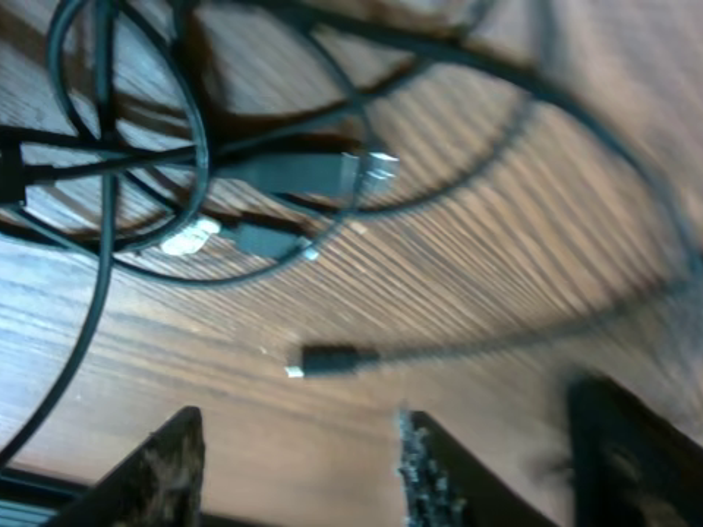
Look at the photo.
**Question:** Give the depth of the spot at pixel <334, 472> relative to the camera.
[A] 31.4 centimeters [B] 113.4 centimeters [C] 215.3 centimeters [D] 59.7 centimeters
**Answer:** A

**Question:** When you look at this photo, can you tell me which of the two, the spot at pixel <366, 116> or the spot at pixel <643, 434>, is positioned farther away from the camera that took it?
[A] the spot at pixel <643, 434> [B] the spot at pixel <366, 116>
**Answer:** A

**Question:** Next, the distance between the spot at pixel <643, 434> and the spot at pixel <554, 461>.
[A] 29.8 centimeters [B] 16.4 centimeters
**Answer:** B

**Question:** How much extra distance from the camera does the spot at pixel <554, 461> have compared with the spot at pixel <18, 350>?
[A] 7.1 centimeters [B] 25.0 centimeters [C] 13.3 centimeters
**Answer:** C

